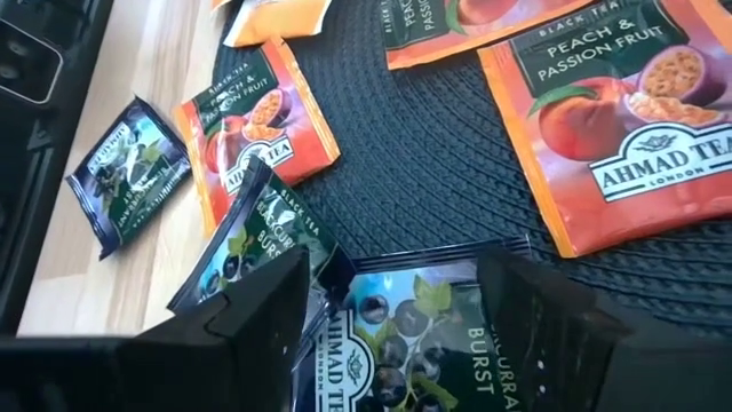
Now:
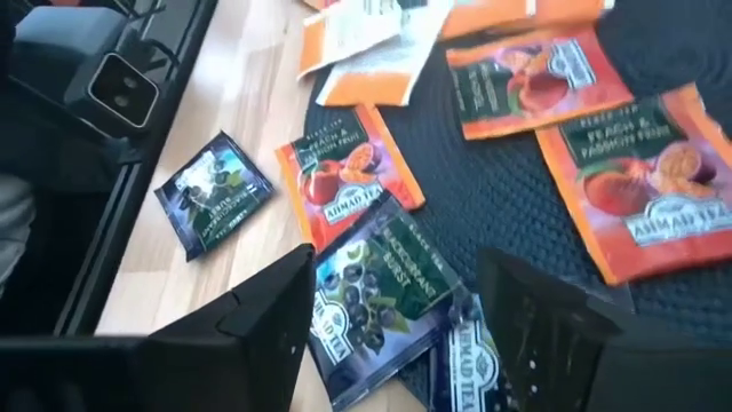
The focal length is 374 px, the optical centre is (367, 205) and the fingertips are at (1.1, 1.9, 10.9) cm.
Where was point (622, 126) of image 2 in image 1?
[595, 32]
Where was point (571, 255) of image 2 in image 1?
[523, 218]
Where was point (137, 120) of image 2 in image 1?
[37, 95]
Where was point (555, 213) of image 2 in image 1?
[504, 161]
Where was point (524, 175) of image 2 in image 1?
[467, 112]
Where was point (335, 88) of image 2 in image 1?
[246, 24]
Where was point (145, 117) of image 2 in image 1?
[49, 90]
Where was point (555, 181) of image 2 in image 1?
[502, 117]
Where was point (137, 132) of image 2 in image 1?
[40, 109]
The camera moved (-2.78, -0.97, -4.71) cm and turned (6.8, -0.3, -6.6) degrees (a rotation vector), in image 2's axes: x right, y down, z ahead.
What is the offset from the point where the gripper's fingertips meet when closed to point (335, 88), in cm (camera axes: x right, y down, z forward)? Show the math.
Same point in image 1: (246, 24)
Lens distortion: small
With the camera's turn undone = (246, 24) rotated by (-6.8, 0.3, 6.6) degrees = (272, 65)
Parallax in x = 272 − 335 = -63 px
Pixels from centre = 272 − 367 = -95 px
Depth = (focal length × move right − pixels from centre × move ahead) / parallax = (374 × (-2.78) − (-95) × (-4.71)) / (-63) = (-1039.72 − 447.45) / (-63) = -1487.17 / (-63) = 23.6 cm
Right of the camera = (x − centre x) × depth / focal length = (335 − 367) × 23.6 / 374 = -2.0 cm
Down from the camera = (y − centre y) × depth / focal length = (88 − 205) × 23.6 / 374 = -7.4 cm
From the fingertips = (right, down, depth) − fingertips = (-2.0, -7.4, 23.6) − (1.1, 1.9, 10.9) = (-3.1, -9.3, 12.7) cm
Between the fingers? no
